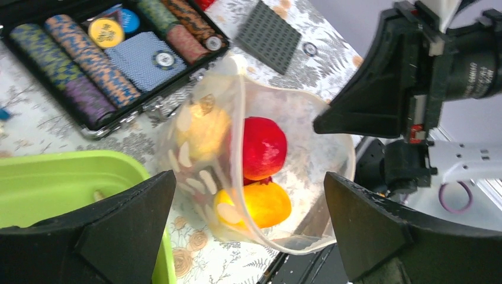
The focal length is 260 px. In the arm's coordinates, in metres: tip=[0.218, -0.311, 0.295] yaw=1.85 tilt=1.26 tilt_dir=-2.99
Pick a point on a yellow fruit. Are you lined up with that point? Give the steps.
Yellow fruit: at (266, 196)
Where the gripper would land if lowered straight down: (187, 216)
Error right in the image ≈ 0.079 m
Error up in the image ≈ 0.016 m
Image right, in the arm's axes = (cos(yaw), sin(yaw)) = (cos(1.85), sin(1.85)) = (-0.276, 0.961)
Image up, in the arm's axes = (-sin(yaw), cos(yaw)) = (-0.961, -0.276)
Move = error right × image right + error up × image up = 0.079 × (-0.276, 0.961) + 0.016 × (-0.961, -0.276) = (-0.037, 0.072) m
Target = tip + move = (0.218, -0.311) + (-0.037, 0.072) = (0.181, -0.239) m
Distance to move = √((-0.037)² + 0.072²) = 0.081 m
Lined up (within 0.02 m)? 0.081 ≥ 0.02, so no
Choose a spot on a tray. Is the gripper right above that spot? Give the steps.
Tray: at (51, 181)
Where the gripper would land if lowered straight down: (187, 216)
Error right in the image ≈ -0.187 m
Error up in the image ≈ 0.038 m
Image right, in the arm's axes = (cos(yaw), sin(yaw)) = (cos(1.85), sin(1.85)) = (-0.276, 0.961)
Image up, in the arm's axes = (-sin(yaw), cos(yaw)) = (-0.961, -0.276)
Move = error right × image right + error up × image up = -0.187 × (-0.276, 0.961) + 0.038 × (-0.961, -0.276) = (0.015, -0.190) m
Target = tip + move = (0.218, -0.311) + (0.015, -0.190) = (0.233, -0.501) m
Distance to move = √(0.015² + (-0.190)²) = 0.191 m
Lined up (within 0.02 m)? 0.191 ≥ 0.02, so no
